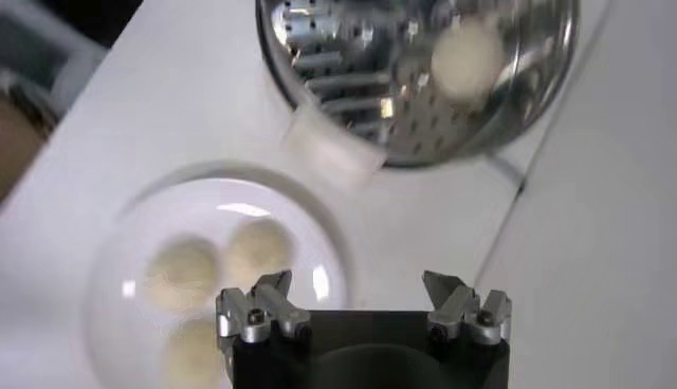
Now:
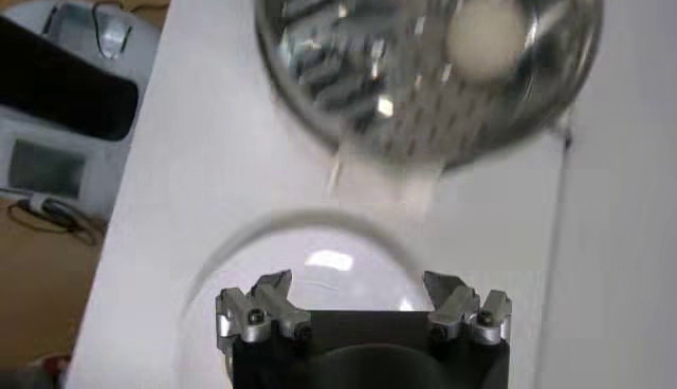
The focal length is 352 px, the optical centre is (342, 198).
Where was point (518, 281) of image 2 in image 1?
[474, 272]
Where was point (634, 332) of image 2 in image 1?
[574, 337]
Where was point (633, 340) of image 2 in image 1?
[571, 345]
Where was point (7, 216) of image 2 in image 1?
out of view
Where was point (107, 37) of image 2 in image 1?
out of view
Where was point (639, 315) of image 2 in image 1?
[581, 322]
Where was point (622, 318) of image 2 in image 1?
[565, 323]
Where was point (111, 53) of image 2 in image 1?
out of view
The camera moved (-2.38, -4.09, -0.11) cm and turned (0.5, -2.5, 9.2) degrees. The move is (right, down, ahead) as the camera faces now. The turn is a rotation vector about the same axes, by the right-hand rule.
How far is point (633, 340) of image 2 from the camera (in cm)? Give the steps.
Same point in image 1: (571, 345)
Lens distortion: small
Corrected for the turn = (571, 345) rotated by (-0.5, 2.5, -9.2) degrees = (616, 312)
Shift in y = 312 − 340 = -28 px
Pixels from centre = 312 − 198 = 114 px
Depth = (focal length × move down − pixels from centre × move ahead) / shift = (352 × (-4.09) − 114 × (-0.11)) / (-28) = (-1439.68 − (-12.54)) / (-28) = -1427.14 / (-28) = 51.0 cm
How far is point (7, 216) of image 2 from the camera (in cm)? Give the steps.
Same point in image 1: out of view, so can't triangulate
Depth ≈ 105.1 cm
